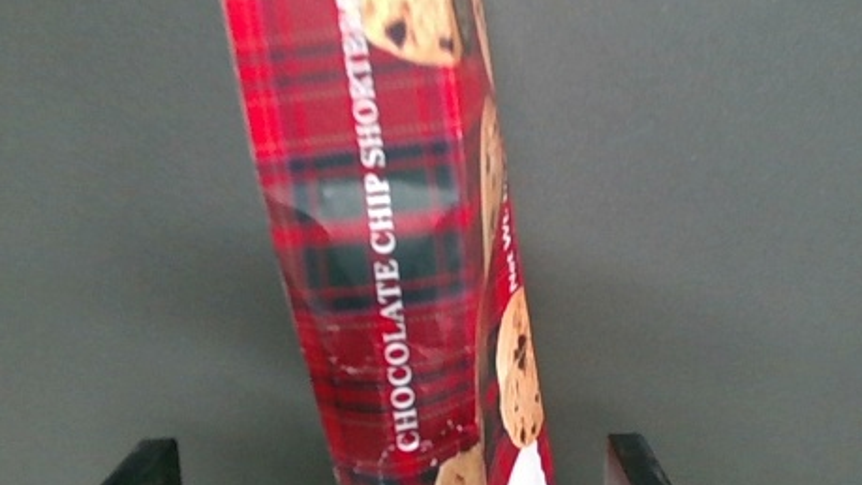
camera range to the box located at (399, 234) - 5 in.
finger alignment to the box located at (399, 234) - Right by 0 in, up by 2 in.
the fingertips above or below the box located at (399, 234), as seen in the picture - Below.
